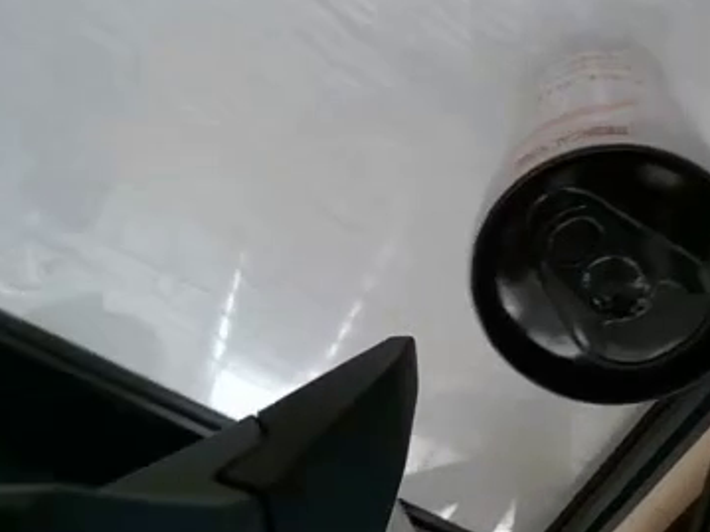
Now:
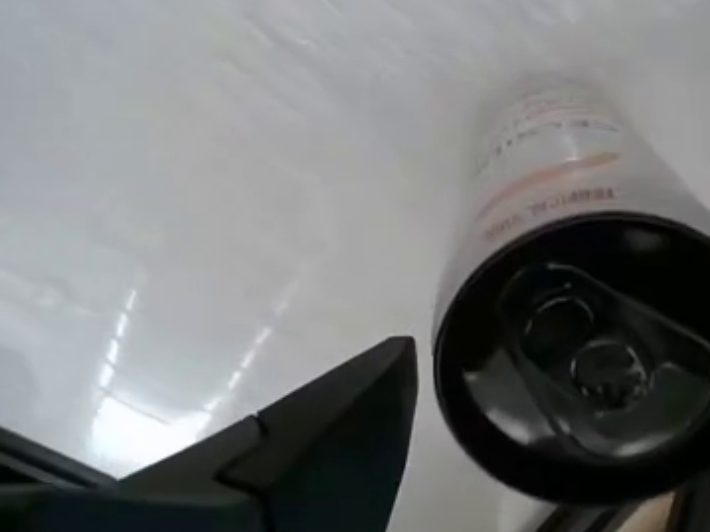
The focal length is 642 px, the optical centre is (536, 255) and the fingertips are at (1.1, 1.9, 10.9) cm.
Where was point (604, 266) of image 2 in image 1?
[613, 192]
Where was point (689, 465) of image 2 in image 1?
[691, 369]
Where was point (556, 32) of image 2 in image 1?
out of view
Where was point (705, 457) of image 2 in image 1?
[705, 361]
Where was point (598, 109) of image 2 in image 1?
[634, 64]
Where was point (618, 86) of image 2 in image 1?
[660, 44]
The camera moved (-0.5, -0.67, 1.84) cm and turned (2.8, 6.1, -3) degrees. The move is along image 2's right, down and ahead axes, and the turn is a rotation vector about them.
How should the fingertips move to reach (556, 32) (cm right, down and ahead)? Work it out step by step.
In image 1: out of view, so can't triangulate
Depth ≈ 21.9 cm
Right of the camera = (x - centre x) · depth / focal length = (556 - 536) · 21.9 / 642 = 0.7 cm
Down from the camera = (y - centre y) · depth / focal length = (32 - 255) · 21.9 / 642 = -7.6 cm
From the fingertips = (right, down, depth) - fingertips = (0.7, -7.6, 21.9) - (1.1, 1.9, 10.9) = (-0.4, -9.5, 11.0) cm
Would the fingertips close on that exact spot? no
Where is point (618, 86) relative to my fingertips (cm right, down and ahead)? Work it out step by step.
In image 1: (660, 44)
Lens distortion: small
With the camera's turn undone = (660, 44) rotated by (-2.8, -6.1, 3) degrees = (599, 86)
Shift in x = 599 - 618 = -19 px
Pixels from centre = 599 - 536 = 63 px
Depth = (focal length · move right - pixels from centre · move ahead) / shift = (642 · (-0.5) - 63 · 1.84) / (-19) = (-321 - 115.92) / (-19) = -436.92 / (-19) = 23.0 cm
Right of the camera = (x - centre x) · depth / focal length = (618 - 536) · 23.0 / 642 = 2.9 cm
Down from the camera = (y - centre y) · depth / focal length = (86 - 255) · 23.0 / 642 = -6.1 cm
From the fingertips = (right, down, depth) - fingertips = (2.9, -6.1, 23.0) - (1.1, 1.9, 10.9) = (1.8, -8.0, 12.1) cm
Would the fingertips close on that exact spot? no
